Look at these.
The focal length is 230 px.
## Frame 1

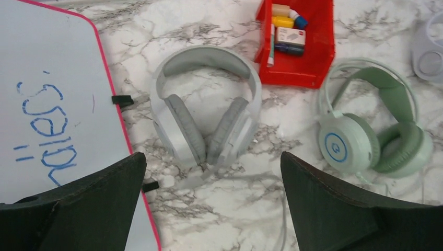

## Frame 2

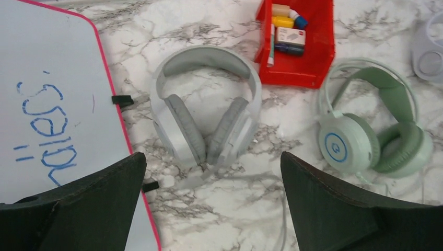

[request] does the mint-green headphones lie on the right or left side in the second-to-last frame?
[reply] Right
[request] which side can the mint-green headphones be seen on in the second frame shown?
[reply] Right
